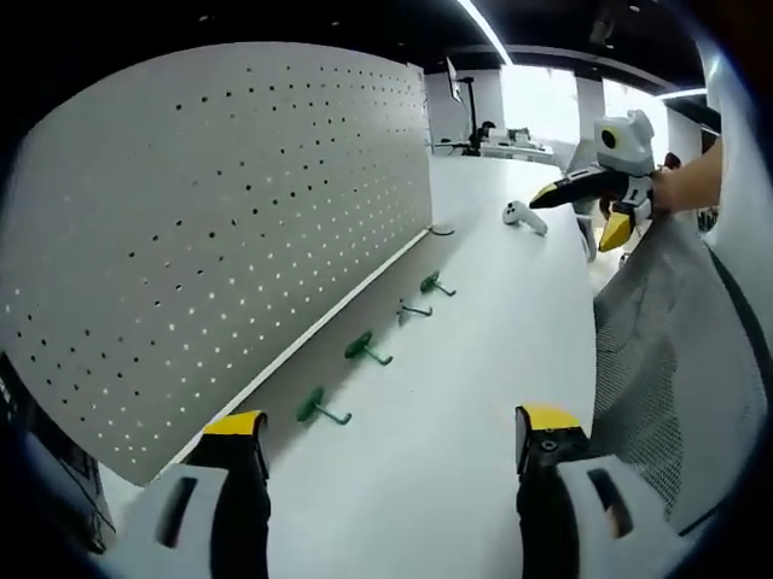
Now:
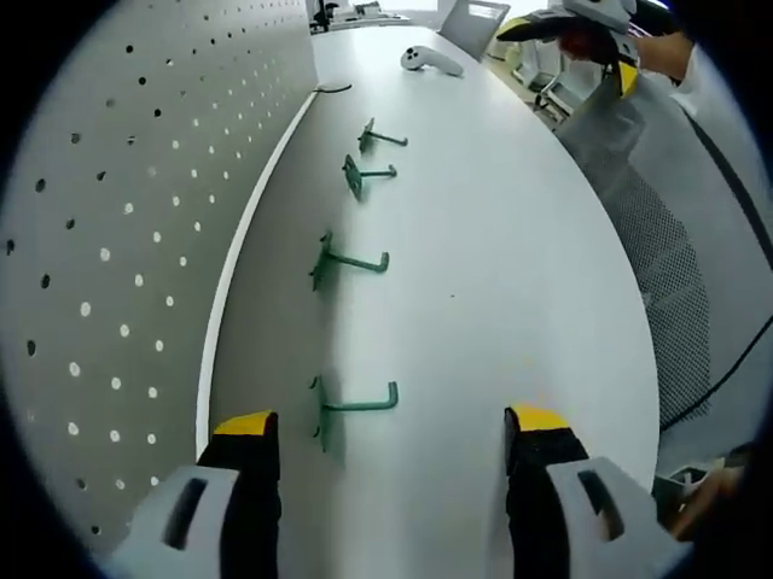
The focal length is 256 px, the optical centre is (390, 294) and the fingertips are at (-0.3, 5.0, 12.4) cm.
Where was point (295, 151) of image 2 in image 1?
[377, 284]
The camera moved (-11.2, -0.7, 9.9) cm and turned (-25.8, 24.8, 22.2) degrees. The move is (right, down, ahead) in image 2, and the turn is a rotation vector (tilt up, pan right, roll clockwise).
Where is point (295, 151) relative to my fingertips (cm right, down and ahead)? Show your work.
Same point in image 1: (377, 284)
Lens distortion: too large to triangulate
Depth by eye ≈ 22.9 cm
Right of the camera ≈ -10.1 cm
Down from the camera ≈ -15.4 cm
Offset = (right, down, depth) - fingertips = (-10.1, -15.4, 22.9) - (-0.3, 5.0, 12.4) = (-9.8, -20.4, 10.5) cm
If I closed now, would that point be between the fingertips? no
